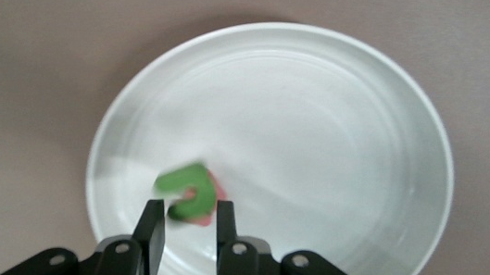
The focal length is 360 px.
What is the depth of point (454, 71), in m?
0.199
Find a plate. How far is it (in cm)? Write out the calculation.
Pixel: (325, 144)
Endpoints: (107, 113), (452, 184)
Span in the image = √((452 - 107)² + (184 - 113)²) = 352 px
Actual span ≈ 18.6 cm
Distance from the camera = focal length · actual span / span in the image = 360 · 18.6 / 352 = 19.0 cm
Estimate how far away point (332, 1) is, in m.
0.190
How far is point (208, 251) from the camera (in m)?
0.230
